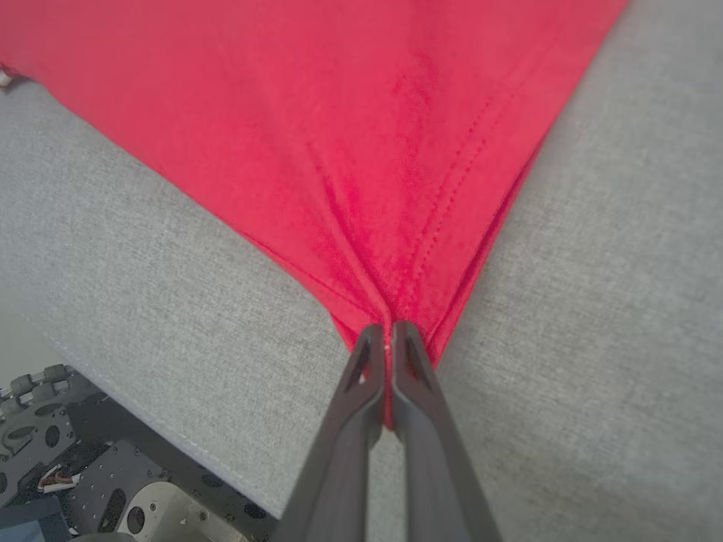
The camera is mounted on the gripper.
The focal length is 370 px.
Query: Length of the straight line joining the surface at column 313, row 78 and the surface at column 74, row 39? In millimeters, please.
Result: Approximately 132 mm.
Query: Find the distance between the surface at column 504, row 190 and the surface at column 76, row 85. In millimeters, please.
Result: Approximately 190 mm.
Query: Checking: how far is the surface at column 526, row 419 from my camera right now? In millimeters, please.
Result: Approximately 84 mm.
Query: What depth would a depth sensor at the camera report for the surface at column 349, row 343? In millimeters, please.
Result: Approximately 106 mm.
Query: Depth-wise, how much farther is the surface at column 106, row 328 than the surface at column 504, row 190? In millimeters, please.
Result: Approximately 56 mm.
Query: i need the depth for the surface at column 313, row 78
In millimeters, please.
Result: Approximately 124 mm.
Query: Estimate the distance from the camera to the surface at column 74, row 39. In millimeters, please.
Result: Approximately 176 mm.
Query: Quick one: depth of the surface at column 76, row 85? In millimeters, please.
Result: Approximately 173 mm.
